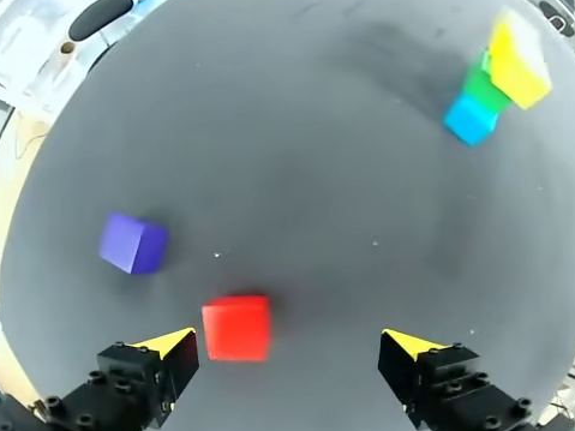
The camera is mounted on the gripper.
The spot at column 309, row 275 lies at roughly 14.6 centimeters from the camera.
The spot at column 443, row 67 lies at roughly 16.7 centimeters from the camera.
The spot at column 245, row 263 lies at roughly 14.9 centimeters from the camera.
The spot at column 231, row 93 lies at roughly 16.9 centimeters from the camera.
